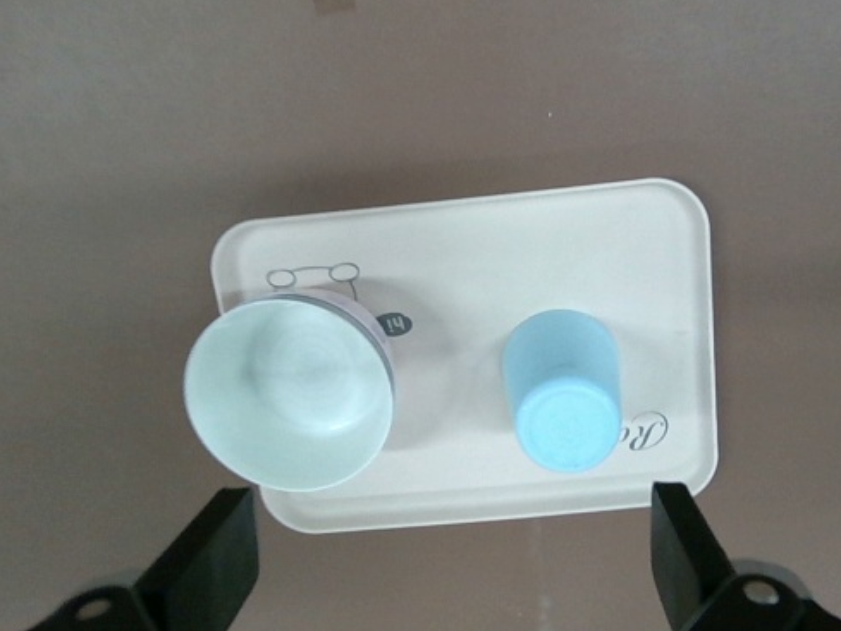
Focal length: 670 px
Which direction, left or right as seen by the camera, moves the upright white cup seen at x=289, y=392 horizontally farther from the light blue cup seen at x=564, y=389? Left
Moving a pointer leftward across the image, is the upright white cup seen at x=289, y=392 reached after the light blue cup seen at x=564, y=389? Yes
